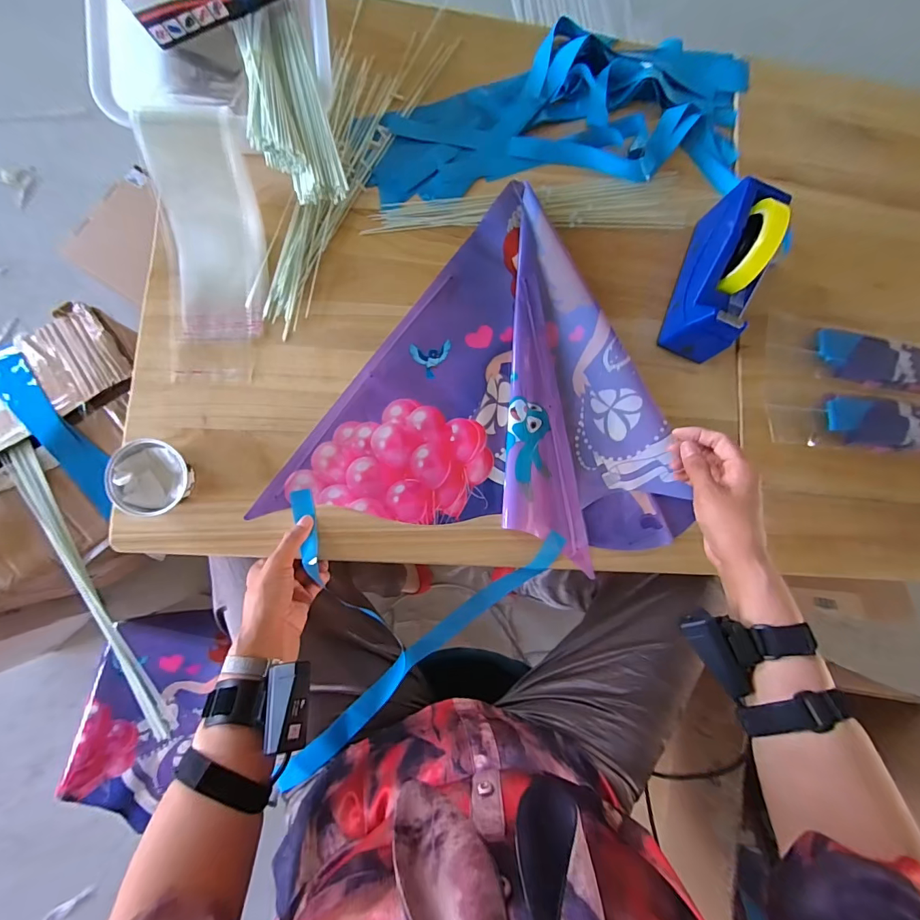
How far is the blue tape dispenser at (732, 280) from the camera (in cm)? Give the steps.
Endpoints: (767, 183), (679, 357)
Actual span ≈ 24.5 cm
Span in pixels = sqrt((767 - 679)^2 + (357 - 183)^2) = 195 px
Focal length ≈ 430 px
Distance from the camera = focal length * actual span / span in pixels = 430 * 24.5 / 195 = 54.0 cm
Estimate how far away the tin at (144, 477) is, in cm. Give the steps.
Endpoints: (105, 479), (194, 479)
Actual span ≈ 10.0 cm
Span in pixels = 194 - 105 = 89 px
Distance from the camera = focal length * actual span / span in pixels = 430 * 10.0 / 89 = 48.3 cm
